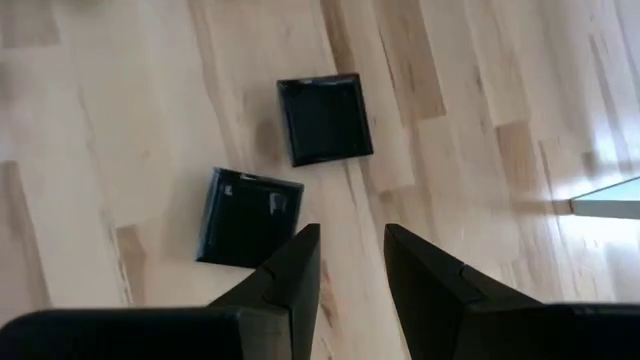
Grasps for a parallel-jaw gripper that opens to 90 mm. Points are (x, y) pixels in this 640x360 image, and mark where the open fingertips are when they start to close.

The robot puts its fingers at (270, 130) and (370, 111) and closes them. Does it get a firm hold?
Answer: Yes

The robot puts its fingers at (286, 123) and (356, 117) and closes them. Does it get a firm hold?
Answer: No

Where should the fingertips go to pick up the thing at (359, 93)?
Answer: [[265, 128], [374, 114]]

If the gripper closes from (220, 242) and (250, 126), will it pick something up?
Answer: No

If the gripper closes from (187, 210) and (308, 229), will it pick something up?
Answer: Yes

